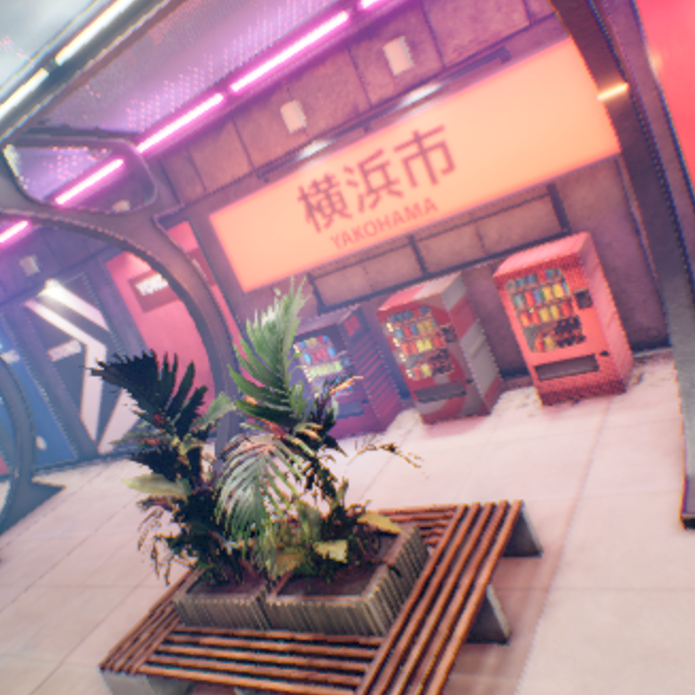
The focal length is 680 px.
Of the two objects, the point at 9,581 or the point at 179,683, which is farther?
the point at 9,581

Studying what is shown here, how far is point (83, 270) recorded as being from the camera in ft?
48.3

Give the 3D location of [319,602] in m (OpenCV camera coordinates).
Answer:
(-0.27, 2.25, 5.94)

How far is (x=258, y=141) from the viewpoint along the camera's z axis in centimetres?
1153

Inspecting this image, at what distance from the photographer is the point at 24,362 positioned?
16892 mm

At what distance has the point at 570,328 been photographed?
966 cm

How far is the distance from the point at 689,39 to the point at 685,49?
0.11m

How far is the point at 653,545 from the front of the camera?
6534mm

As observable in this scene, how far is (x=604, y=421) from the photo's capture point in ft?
29.7

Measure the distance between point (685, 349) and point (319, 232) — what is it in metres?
5.77

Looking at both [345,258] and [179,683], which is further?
[345,258]

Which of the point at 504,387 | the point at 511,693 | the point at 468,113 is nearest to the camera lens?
the point at 511,693

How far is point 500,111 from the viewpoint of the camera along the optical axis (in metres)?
9.56

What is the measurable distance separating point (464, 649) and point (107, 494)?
34.6ft

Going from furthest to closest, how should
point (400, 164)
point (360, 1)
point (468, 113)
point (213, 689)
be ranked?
1. point (400, 164)
2. point (468, 113)
3. point (360, 1)
4. point (213, 689)

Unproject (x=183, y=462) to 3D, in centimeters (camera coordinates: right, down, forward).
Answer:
(-169, 117, 673)

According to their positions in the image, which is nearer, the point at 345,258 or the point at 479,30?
the point at 479,30

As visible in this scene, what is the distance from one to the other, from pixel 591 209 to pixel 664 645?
613cm

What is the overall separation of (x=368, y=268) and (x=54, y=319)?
332 inches

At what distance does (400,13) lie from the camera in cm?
980

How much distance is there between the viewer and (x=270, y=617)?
630cm

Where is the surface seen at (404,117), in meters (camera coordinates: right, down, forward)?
(0.75, -3.30, 10.11)

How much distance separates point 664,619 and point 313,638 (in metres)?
2.82
